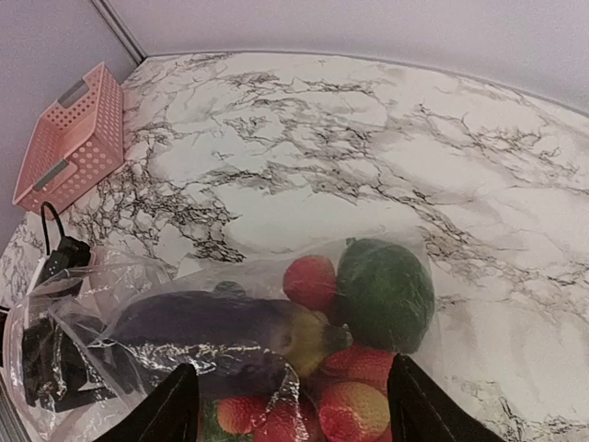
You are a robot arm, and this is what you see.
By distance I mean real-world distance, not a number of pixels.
- Determine the distance from pixel (502, 189) to pixel (280, 419).
- In the real scene, pixel (502, 189) and pixel (280, 419) are separated by 0.271 m, point to point.
- Report the depth value at pixel (259, 150).
- Pixel (259, 150) lies at roughly 0.369 m from the camera.
- Is pixel (443, 68) out past 0.2 m from the camera? Answer yes or no.
- Yes.
- Which is farther away in this picture, pixel (278, 54) or pixel (280, 419)?
- Of pixel (278, 54) and pixel (280, 419), the more remote from the camera is pixel (278, 54).
- Which of pixel (502, 189) or pixel (375, 116) is the shorter distance from the camera?
- Of pixel (375, 116) and pixel (502, 189), the one nearer the lens is pixel (502, 189).
